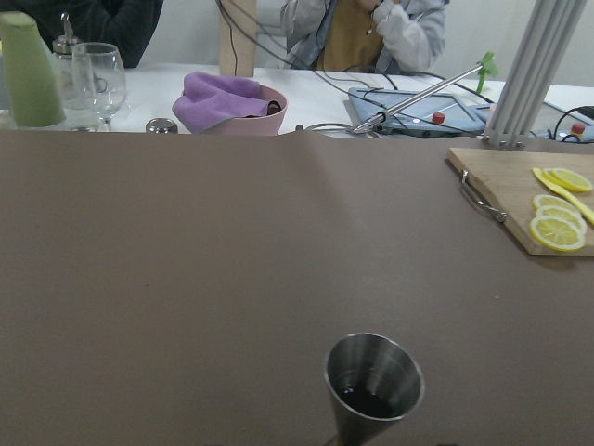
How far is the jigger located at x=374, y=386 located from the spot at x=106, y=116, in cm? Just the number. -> 62.7
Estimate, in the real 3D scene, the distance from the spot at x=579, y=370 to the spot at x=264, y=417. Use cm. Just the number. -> 27.3
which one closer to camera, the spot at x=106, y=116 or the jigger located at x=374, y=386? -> jigger located at x=374, y=386
